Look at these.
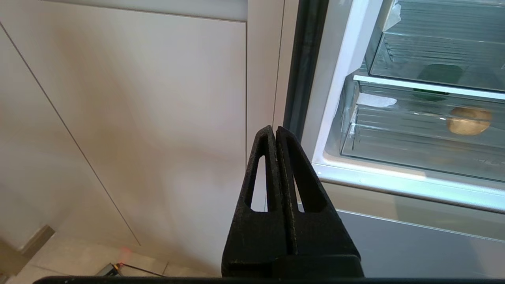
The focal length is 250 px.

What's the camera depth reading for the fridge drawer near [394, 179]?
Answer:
Approximately 19.0 inches
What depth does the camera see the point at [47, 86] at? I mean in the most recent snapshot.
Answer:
Approximately 21.2 inches
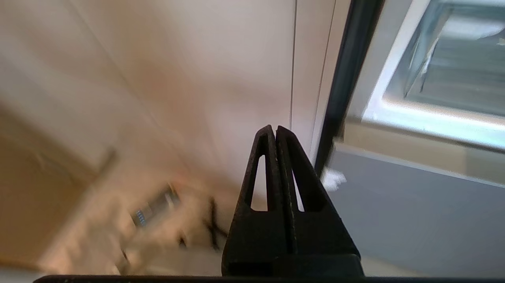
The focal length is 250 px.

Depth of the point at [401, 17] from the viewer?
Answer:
Approximately 11.1 inches
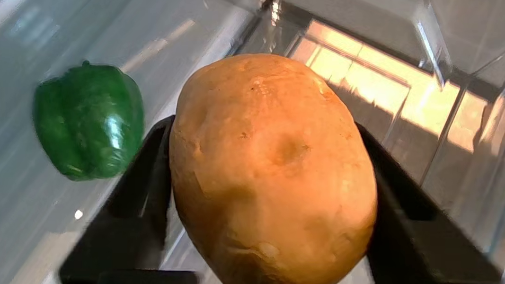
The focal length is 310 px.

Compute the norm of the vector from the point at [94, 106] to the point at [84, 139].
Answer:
Approximately 1.0 inches
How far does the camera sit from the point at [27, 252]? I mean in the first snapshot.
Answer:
Approximately 45.1 inches
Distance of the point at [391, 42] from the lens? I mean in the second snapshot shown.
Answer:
Approximately 12.3 inches
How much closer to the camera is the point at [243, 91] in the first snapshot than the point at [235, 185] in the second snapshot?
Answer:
26.6 inches
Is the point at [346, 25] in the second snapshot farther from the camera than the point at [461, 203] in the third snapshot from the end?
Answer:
No
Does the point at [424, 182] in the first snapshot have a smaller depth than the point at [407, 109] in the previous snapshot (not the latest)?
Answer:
No
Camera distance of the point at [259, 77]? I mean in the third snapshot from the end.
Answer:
Approximately 16.1 inches
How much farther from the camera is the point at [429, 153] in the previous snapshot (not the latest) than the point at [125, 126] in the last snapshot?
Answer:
7.9 inches
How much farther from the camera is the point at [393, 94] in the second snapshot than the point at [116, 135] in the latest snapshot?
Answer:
6.9 inches
